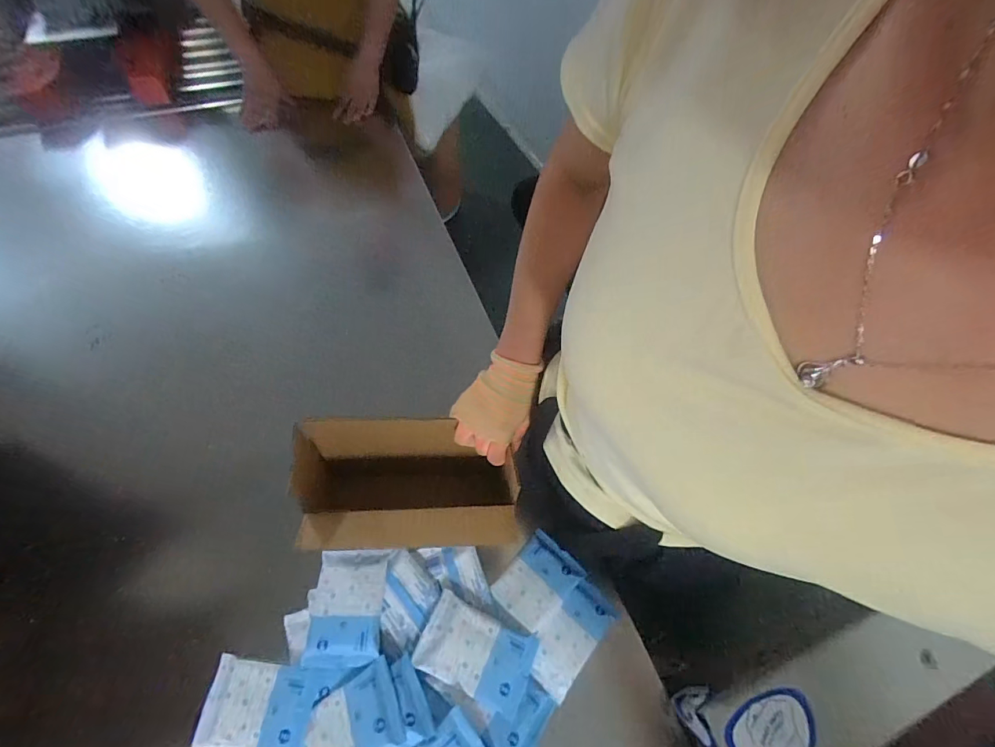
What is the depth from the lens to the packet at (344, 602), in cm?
54.8
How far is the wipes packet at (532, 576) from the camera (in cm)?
59.0
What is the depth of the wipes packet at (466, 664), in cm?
53.4
